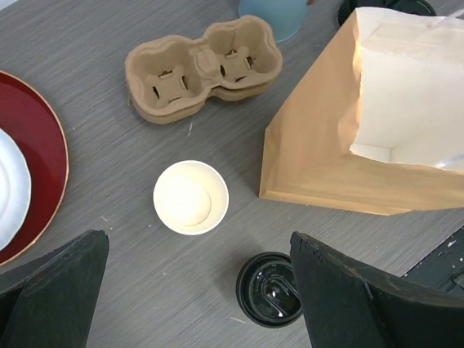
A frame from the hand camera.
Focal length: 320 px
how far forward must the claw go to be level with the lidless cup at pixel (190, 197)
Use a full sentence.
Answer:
Measured along the approach axis, the fingertips are short of the lidless cup at pixel (190, 197) by 21cm.
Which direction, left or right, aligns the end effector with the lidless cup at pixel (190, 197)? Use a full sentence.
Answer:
To grasp the lidless cup at pixel (190, 197), the jaws have to slide left.
